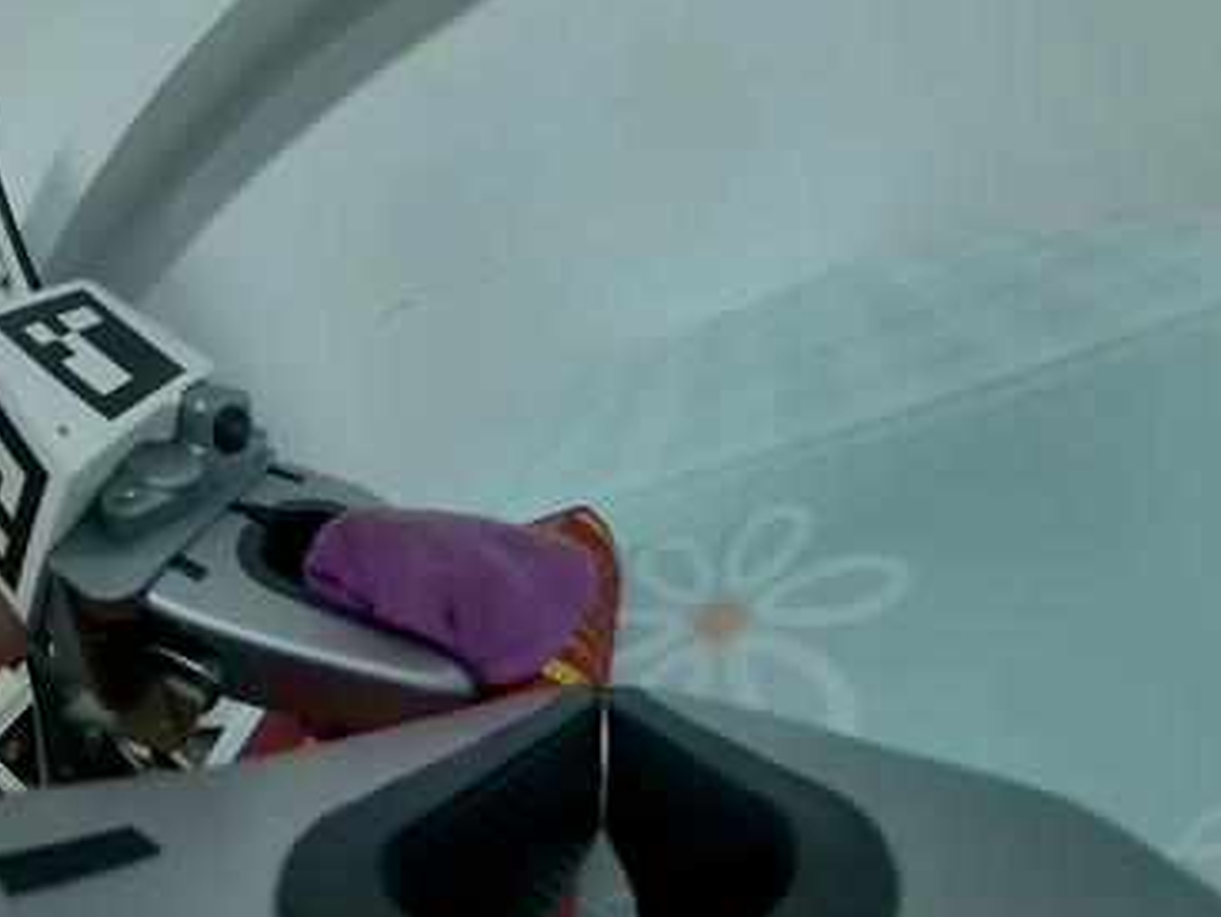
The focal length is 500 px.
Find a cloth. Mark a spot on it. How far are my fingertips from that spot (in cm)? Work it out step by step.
Where the fingertips would meet: at (584, 661), depth ≈ 10.7 cm
Cloth: at (492, 591), depth ≈ 14.6 cm
Forward = object depth − fingertip depth = 14.6 − 10.7 = 3.9 cm
Right of the fingertips ≈ -3.0 cm
Down from the fingertips ≈ -0.2 cm
Total distance = √(forward² + right² + down²) = √(3.9² + (-3.0)² + (-0.2)²) = 4.9 cm
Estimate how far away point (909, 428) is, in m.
0.273
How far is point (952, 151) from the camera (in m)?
0.603
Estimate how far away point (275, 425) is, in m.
0.917
